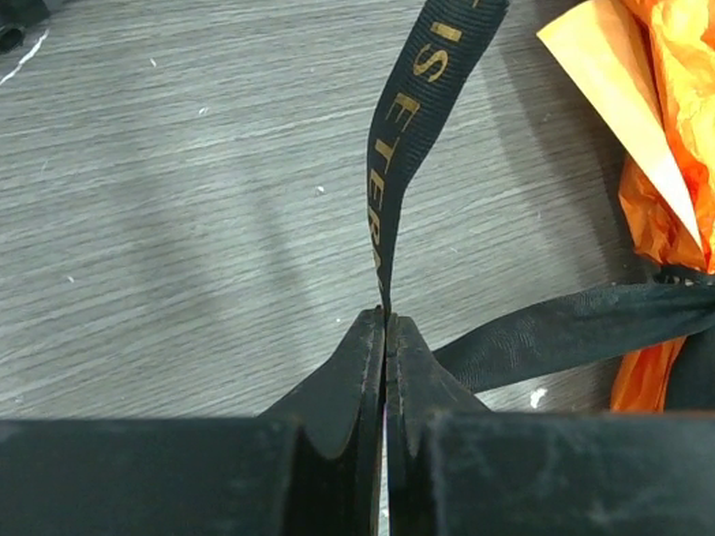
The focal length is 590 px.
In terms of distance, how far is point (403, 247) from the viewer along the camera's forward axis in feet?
0.811

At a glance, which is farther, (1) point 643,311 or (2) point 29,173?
(1) point 643,311

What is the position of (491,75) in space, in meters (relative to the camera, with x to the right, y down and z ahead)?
(0.063, -0.089, 0.268)

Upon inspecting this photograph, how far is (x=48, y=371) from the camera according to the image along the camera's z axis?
0.675 ft

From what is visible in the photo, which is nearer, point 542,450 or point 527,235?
point 542,450

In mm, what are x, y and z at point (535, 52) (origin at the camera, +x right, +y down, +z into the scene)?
(86, -104, 277)

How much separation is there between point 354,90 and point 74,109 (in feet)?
0.350

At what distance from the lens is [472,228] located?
0.846 ft

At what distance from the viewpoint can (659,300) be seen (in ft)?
0.810

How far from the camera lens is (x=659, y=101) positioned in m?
0.241

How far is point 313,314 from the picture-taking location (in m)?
0.234

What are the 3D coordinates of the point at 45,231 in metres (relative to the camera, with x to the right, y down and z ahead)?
(-0.108, -0.013, 0.210)

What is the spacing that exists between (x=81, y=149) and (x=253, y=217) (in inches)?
2.55

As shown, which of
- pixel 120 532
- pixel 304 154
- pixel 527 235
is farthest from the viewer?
pixel 527 235

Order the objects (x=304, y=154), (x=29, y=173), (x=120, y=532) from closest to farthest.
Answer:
(x=120, y=532) → (x=29, y=173) → (x=304, y=154)

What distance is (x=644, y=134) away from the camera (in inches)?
9.40

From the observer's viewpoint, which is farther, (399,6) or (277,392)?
(399,6)

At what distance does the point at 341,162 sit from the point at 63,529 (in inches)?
8.63

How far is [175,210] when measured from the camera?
0.730ft

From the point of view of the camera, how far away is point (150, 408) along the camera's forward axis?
214 millimetres

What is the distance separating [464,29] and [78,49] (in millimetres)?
170

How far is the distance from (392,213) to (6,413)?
15.7 centimetres
